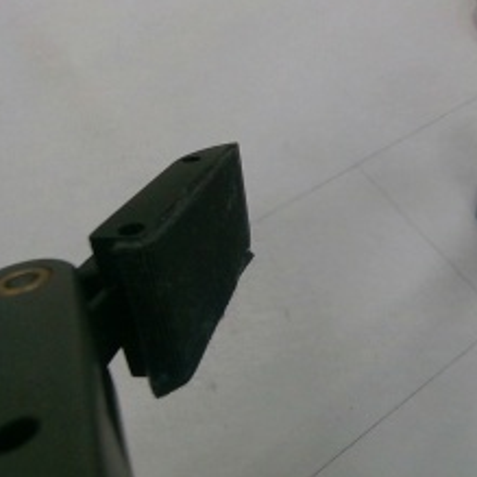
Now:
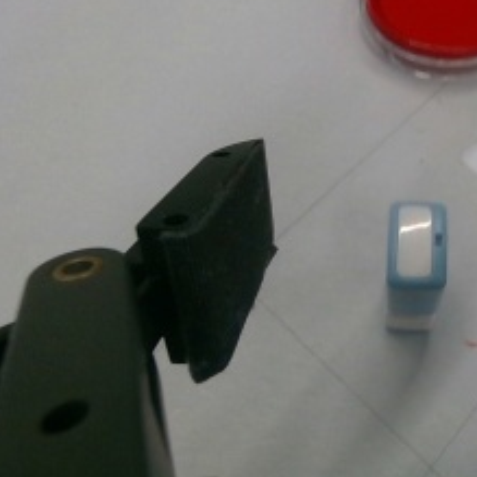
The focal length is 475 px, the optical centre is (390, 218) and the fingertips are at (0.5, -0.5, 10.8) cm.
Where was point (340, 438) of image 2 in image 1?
[429, 286]
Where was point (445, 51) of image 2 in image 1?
out of view
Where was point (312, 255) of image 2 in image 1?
[420, 159]
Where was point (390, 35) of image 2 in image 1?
out of view
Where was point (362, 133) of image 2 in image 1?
[468, 85]
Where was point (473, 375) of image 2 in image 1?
out of view
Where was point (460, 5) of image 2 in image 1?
out of view
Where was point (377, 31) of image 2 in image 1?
out of view
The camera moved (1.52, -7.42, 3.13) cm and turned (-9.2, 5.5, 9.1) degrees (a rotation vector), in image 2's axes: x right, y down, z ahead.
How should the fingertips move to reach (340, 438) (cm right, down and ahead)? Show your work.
Match in image 1: (429, 286)
Lens distortion: small
Without the rotation = (429, 286) rotated by (9.2, -5.5, -9.1) degrees = (387, 206)
Shift in y = 206 - 438 = -232 px
Pixels from centre = 206 - 218 = -12 px
Depth = (focal length * move down - pixels from centre * move ahead) / shift = (475 * (-7.42) - (-12) * 3.13) / (-232) = (-3524.5 - (-37.56)) / (-232) = -3486.94 / (-232) = 15.0 cm
Right of the camera = (x - centre x) * depth / focal length = (340 - 390) * 15.0 / 475 = -1.6 cm
Down from the camera = (y - centre y) * depth / focal length = (438 - 218) * 15.0 / 475 = 6.9 cm
From the fingertips = (right, down, depth) - fingertips = (-1.6, 6.9, 15.0) - (0.5, -0.5, 10.8) = (-2.1, 7.4, 4.2) cm
Would closing now pinch that exact spot? no
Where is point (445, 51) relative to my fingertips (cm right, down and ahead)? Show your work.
Match in image 1: out of view, so can't triangulate
Depth by eye ~ 19.8 cm
Right of the camera = (x - centre x) * depth / focal length = (445 - 390) * 19.8 / 475 = 2.3 cm
Down from the camera = (y - centre y) * depth / focal length = (51 - 218) * 19.8 / 475 = -7.0 cm
From the fingertips = (right, down, depth) - fingertips = (2.3, -7.0, 19.8) - (0.5, -0.5, 10.8) = (1.8, -6.5, 9.0) cm
Would closing now pinch that exact spot? no
